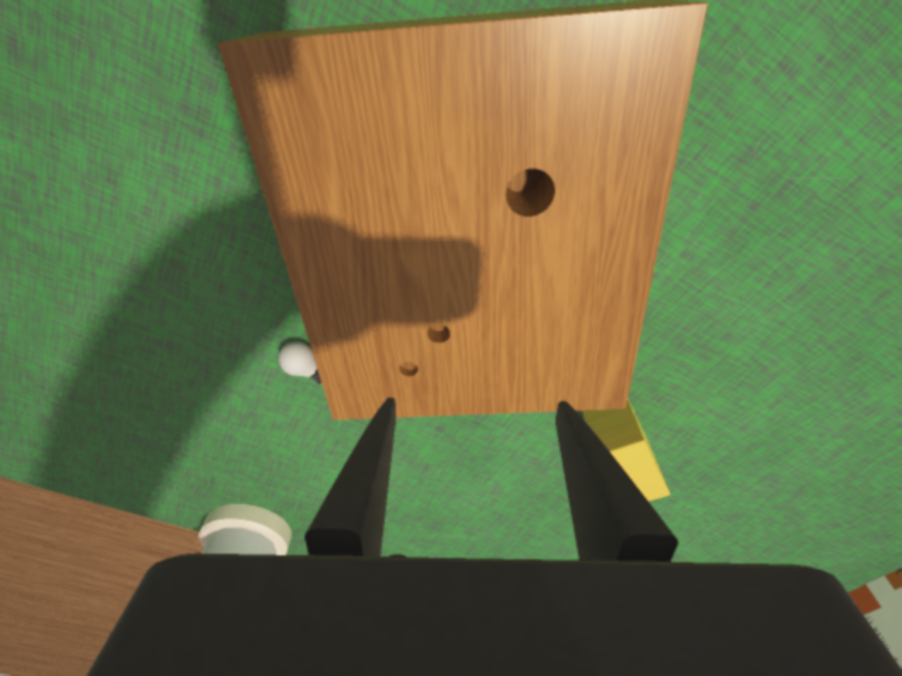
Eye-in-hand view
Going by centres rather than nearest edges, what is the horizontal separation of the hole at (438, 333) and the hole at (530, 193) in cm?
9.5 centimetres
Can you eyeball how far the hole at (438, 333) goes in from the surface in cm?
1.3 centimetres
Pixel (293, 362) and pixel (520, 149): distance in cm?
21.9 centimetres
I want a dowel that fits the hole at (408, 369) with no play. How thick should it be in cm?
1.2 centimetres
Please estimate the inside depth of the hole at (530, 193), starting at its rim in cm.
3.6 centimetres
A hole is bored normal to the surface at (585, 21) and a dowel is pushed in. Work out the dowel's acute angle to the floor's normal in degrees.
1°
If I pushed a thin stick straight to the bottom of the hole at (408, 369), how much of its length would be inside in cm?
0.7 centimetres
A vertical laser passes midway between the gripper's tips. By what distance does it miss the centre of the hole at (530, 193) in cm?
3.7 centimetres
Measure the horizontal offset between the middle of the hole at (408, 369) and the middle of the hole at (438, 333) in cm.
3.3 centimetres
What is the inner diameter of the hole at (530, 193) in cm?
2.4 centimetres
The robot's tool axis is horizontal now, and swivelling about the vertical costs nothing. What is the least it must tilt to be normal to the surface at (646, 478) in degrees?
90°
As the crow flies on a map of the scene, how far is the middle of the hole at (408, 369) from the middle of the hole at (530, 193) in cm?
12.9 centimetres
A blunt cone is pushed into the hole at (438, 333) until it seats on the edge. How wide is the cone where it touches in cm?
1.4 centimetres
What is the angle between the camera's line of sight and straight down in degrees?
36°
